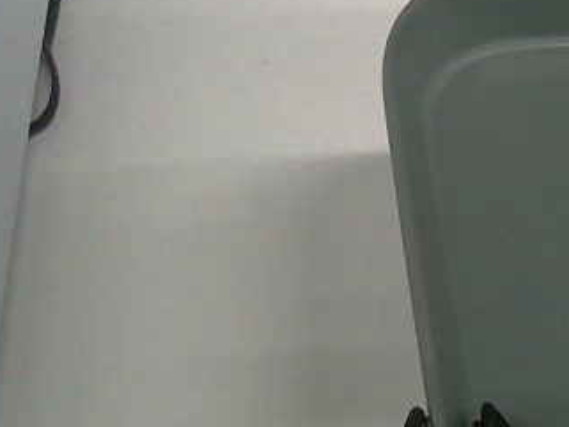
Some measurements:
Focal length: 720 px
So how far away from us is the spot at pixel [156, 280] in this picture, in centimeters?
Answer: 20.2 cm
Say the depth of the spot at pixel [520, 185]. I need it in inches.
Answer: 5.1 in
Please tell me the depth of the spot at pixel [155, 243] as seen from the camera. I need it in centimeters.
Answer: 21.1 cm
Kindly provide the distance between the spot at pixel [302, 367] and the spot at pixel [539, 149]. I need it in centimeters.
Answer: 8.9 cm
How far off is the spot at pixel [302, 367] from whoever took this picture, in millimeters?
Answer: 189 mm
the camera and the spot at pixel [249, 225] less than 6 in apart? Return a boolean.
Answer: False
